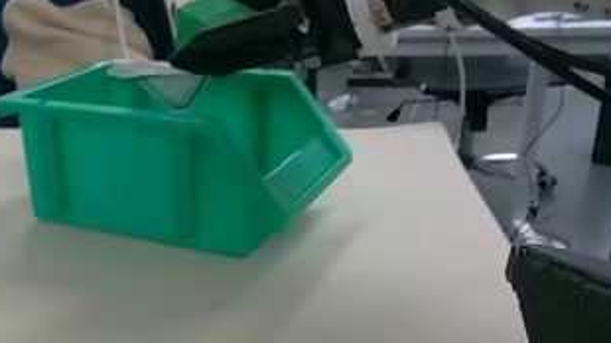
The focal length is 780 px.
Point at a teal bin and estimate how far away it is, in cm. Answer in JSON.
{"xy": [215, 176], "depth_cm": 41.8}
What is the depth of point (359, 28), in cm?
40.2
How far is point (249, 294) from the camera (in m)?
0.394
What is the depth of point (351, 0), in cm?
39.3
